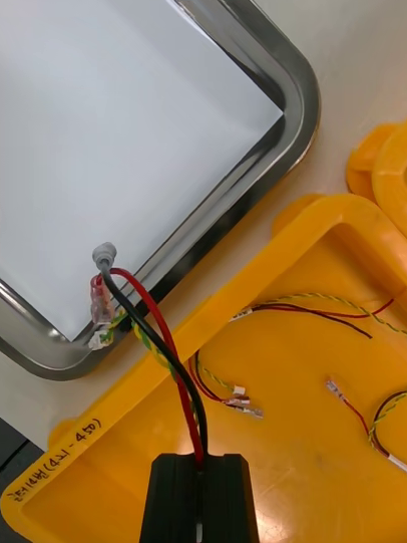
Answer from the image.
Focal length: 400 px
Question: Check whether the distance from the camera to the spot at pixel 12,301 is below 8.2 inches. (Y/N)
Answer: N

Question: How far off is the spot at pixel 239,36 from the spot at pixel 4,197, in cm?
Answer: Straight line: 17.7 centimetres.

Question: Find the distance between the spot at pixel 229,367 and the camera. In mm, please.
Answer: Its depth is about 292 millimetres.

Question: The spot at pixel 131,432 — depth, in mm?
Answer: About 314 millimetres.

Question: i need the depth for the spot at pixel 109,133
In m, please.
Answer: It's 0.247 metres away.

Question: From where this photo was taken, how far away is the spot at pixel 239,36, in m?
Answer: It's 0.213 metres away.

